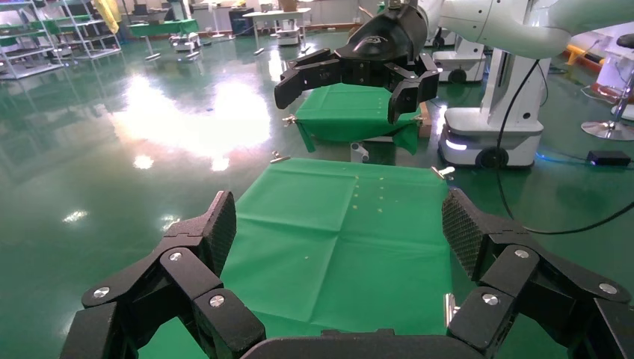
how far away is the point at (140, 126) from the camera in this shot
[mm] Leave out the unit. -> 2898
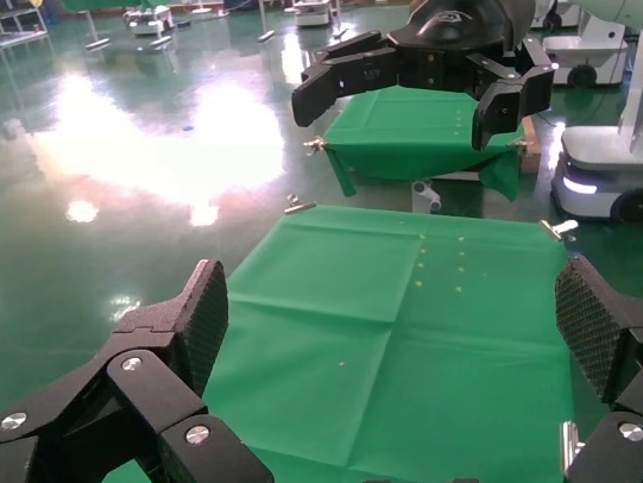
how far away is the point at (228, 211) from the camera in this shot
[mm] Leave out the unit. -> 2455
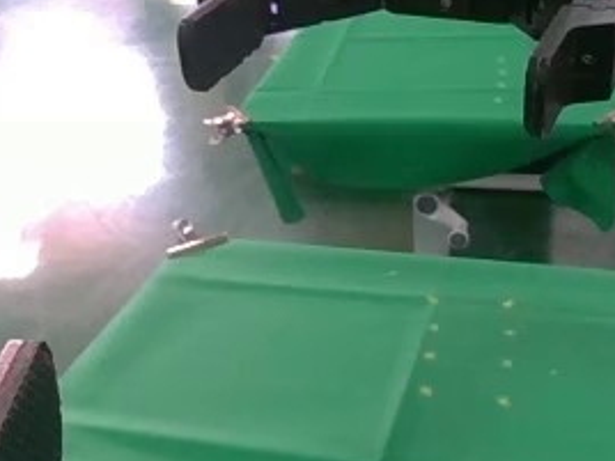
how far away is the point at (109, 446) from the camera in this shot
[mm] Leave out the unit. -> 830
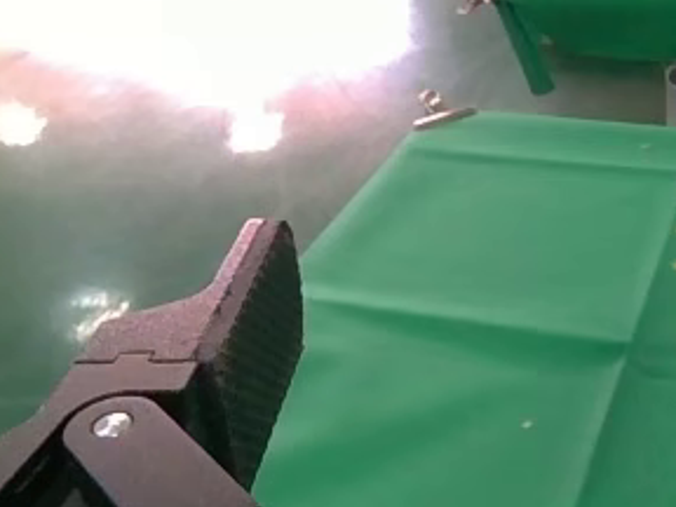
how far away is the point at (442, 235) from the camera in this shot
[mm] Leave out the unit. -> 943
